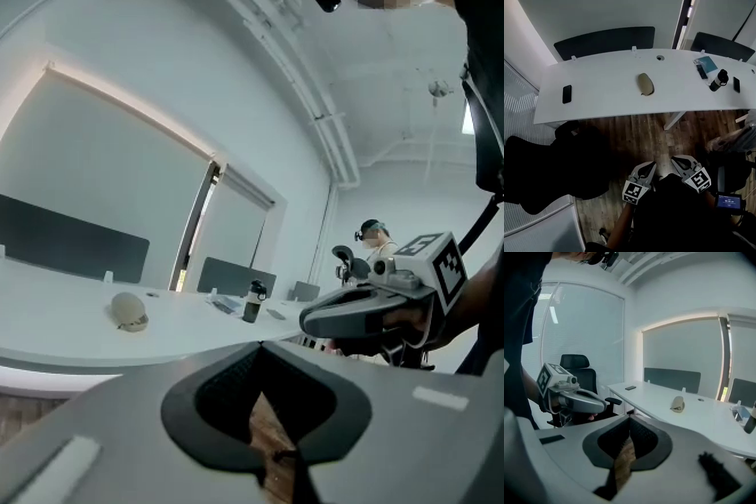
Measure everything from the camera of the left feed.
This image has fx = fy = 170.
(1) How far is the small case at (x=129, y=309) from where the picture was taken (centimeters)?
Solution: 43.3cm
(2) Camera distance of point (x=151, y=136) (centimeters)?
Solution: 90.4cm
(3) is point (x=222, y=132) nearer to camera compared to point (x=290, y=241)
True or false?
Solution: true
